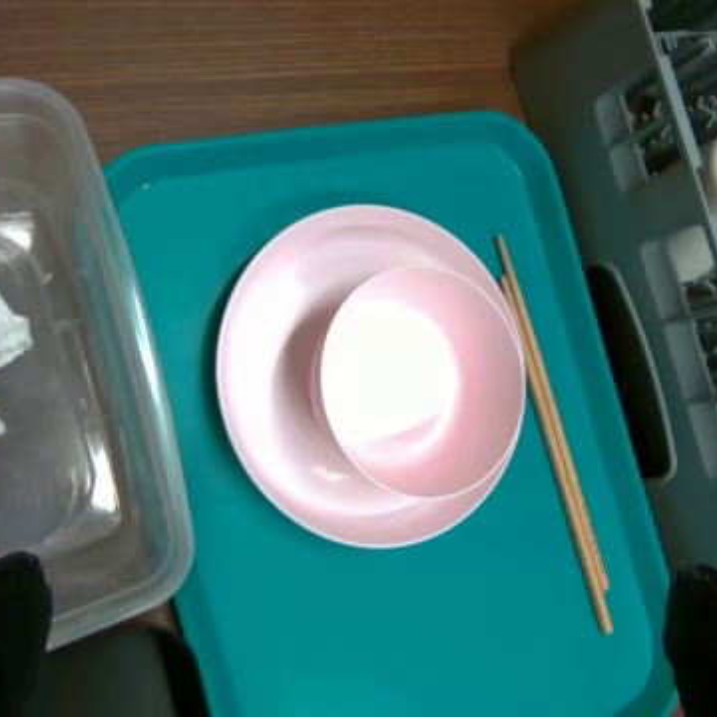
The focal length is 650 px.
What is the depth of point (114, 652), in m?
0.30
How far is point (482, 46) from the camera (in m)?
0.45
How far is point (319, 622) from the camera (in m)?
0.34
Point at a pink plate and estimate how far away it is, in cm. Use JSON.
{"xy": [355, 239], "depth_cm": 36.4}
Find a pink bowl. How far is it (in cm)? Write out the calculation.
Location: (423, 371)
Edges: (422, 267), (422, 496)
Span in pixels = 496 - 267 = 229 px
Real span ≈ 12.2 cm
Distance = focal length * real span / span in pixels = 650 * 12.2 / 229 = 34.6 cm
